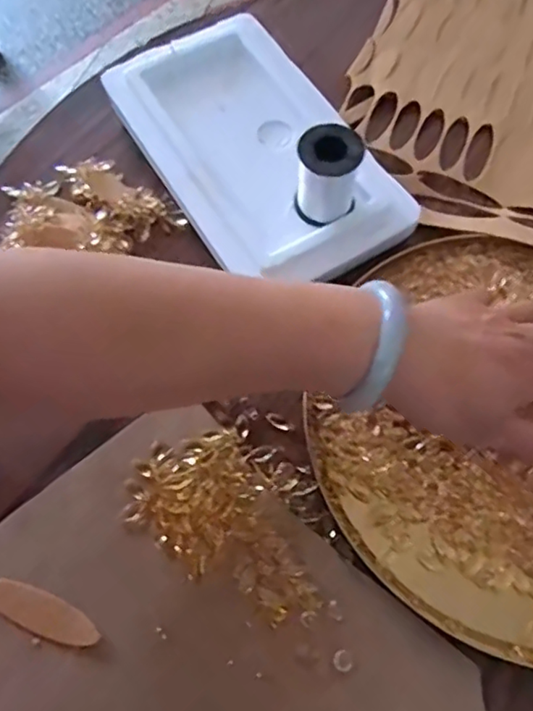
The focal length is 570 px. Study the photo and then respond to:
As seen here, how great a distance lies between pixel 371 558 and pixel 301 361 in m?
0.12

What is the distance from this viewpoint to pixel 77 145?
1.608 ft

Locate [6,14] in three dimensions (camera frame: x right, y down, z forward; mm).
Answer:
(-831, -1094, 1870)

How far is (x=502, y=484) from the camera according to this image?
0.34 meters

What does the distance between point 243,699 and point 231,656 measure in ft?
0.07

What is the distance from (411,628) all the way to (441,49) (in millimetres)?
500

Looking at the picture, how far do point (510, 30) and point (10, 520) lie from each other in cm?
59.9

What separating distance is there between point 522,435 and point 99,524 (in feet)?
0.85

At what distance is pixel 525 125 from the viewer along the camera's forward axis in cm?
49.1

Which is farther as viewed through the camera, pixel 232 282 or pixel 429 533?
pixel 429 533

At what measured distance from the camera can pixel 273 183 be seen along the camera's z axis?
1.423 feet

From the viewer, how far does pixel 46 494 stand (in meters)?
0.35

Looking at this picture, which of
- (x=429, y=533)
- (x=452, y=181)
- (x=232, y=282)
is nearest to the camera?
(x=232, y=282)

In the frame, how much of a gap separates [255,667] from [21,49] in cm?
202.2

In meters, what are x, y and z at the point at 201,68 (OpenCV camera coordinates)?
(-0.053, -0.237, 0.477)

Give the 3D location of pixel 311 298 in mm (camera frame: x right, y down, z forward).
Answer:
(23, -29, 295)

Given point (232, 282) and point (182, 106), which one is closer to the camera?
point (232, 282)

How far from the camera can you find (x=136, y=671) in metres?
0.30

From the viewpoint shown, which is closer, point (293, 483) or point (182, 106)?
point (293, 483)

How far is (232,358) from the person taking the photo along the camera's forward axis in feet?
0.99

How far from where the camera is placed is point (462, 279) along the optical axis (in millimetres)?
412

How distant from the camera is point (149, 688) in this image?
0.30 meters

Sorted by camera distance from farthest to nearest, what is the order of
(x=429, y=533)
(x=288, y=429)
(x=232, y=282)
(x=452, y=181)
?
(x=452, y=181), (x=288, y=429), (x=429, y=533), (x=232, y=282)
